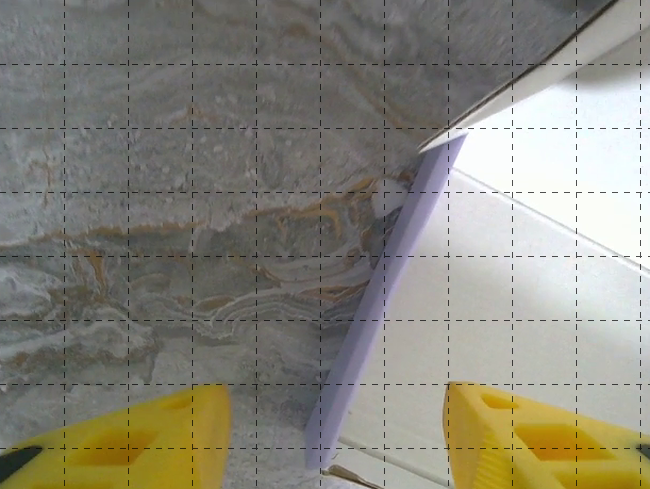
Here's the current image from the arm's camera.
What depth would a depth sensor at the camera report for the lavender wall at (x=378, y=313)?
19.2 centimeters.
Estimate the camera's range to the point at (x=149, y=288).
18.0 centimeters.
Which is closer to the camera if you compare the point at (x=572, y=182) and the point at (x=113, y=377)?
The point at (x=113, y=377).
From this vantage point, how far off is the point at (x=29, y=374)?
17.1 centimeters.
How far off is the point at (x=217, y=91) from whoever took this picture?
19.1 centimeters.
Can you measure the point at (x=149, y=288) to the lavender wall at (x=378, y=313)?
10.2 centimeters.
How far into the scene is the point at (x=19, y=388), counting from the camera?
17.0 centimeters.
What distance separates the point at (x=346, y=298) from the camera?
19.1 centimeters.
